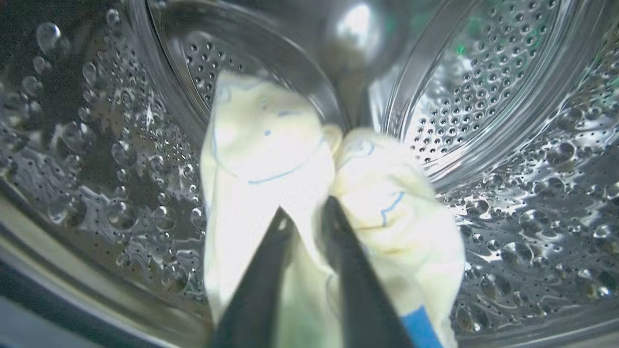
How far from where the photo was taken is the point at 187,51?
28.1cm

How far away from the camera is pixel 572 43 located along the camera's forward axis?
0.25 m

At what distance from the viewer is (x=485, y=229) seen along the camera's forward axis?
0.26 meters

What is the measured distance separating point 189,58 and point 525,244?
414mm

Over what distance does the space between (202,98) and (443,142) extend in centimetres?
32.4

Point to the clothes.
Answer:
[271, 145]

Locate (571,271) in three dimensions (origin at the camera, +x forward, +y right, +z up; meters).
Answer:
(0.186, 0.217, -0.087)

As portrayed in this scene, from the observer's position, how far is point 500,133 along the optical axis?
0.984 feet

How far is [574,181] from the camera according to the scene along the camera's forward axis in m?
0.22

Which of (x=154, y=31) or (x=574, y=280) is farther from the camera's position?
(x=154, y=31)

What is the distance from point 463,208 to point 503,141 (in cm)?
10.3

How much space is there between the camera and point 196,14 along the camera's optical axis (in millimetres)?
262

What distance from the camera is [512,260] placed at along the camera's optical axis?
0.22 m

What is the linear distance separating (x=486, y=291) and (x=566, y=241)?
83mm

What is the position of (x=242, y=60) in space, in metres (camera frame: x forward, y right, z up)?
(0.291, -0.082, 0.131)

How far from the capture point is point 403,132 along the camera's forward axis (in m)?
0.32

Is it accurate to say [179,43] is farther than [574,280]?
Yes
